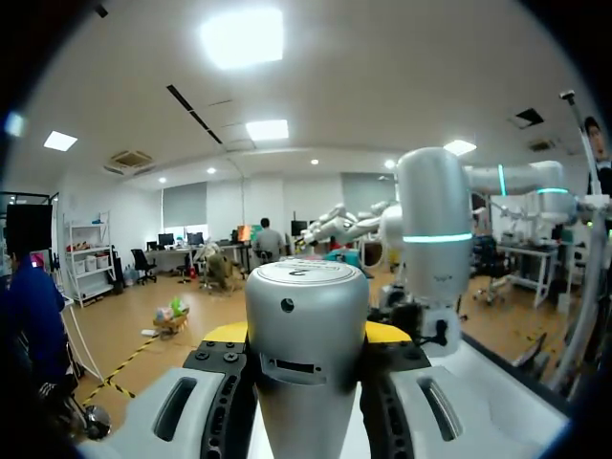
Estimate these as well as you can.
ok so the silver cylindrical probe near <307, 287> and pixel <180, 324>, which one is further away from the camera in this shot pixel <180, 324>
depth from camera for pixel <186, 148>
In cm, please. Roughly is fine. ~286 centimetres
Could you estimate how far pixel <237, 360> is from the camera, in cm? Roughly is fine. ~6 centimetres
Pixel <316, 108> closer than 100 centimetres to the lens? no
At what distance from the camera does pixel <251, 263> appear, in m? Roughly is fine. ~4.71 metres
